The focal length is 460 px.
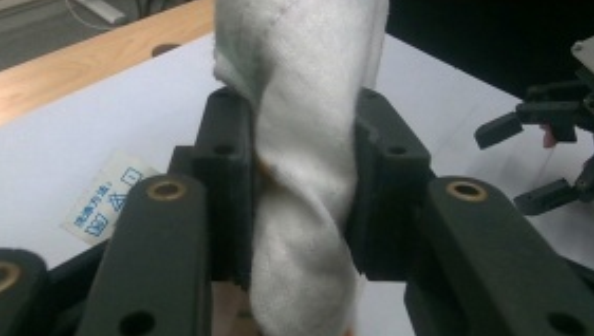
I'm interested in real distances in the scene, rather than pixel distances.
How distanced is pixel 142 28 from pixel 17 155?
27.9 cm

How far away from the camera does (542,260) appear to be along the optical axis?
0.07 meters

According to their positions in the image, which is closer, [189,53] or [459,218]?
[459,218]

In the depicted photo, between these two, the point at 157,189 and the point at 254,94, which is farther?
the point at 254,94

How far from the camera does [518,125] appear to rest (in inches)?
16.84

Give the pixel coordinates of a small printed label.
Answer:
(106,208)

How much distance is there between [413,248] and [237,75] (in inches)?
2.08

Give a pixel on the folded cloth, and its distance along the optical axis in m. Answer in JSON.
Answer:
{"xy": [303, 102], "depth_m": 0.091}

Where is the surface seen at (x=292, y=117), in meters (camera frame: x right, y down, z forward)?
(-0.001, -0.010, 0.091)

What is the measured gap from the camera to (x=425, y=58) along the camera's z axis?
2.034 feet

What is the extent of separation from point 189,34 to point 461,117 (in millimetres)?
351

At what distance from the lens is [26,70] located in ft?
1.53

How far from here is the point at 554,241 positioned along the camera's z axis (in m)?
0.42

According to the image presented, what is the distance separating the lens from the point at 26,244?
0.30 metres

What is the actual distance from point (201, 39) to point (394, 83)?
0.24m

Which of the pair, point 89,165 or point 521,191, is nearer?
point 89,165

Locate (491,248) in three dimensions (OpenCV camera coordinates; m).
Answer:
(0.027, 0.011, 0.067)

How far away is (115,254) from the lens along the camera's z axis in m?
0.06

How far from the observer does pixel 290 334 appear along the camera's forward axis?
9.1 cm
